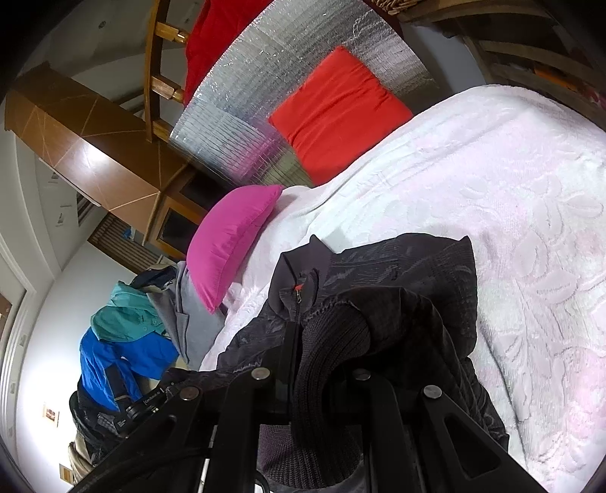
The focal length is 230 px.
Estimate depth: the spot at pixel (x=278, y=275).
0.505 m
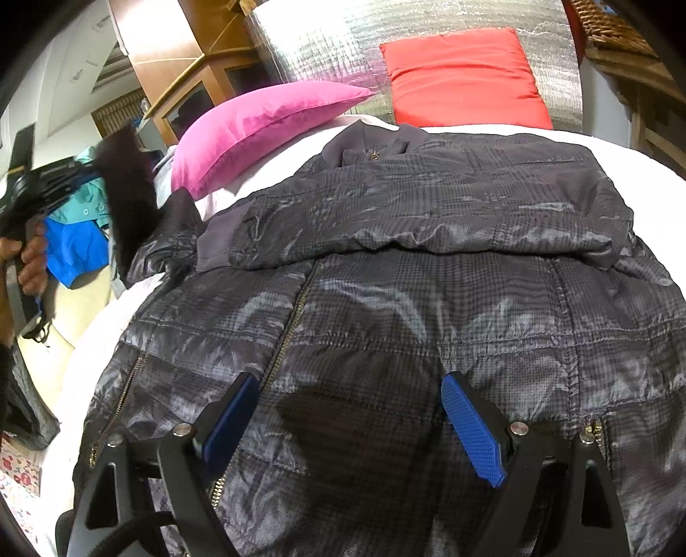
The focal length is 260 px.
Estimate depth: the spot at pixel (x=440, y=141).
0.290 m
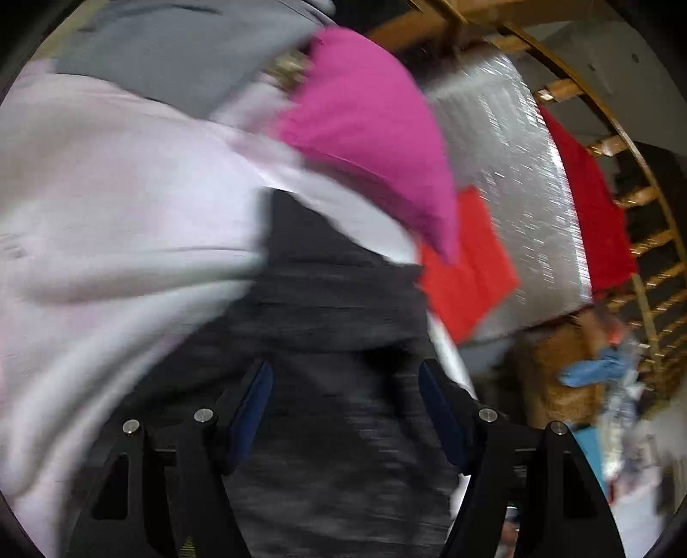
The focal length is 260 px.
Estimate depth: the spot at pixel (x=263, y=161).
0.322 m
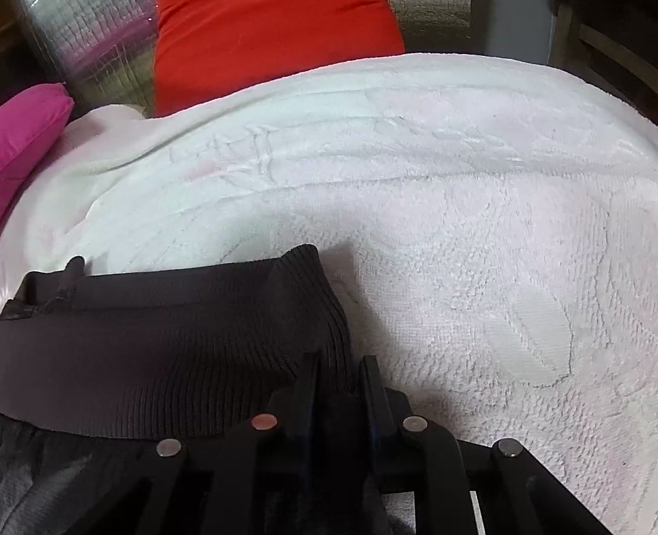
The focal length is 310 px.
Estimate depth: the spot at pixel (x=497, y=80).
0.239 m
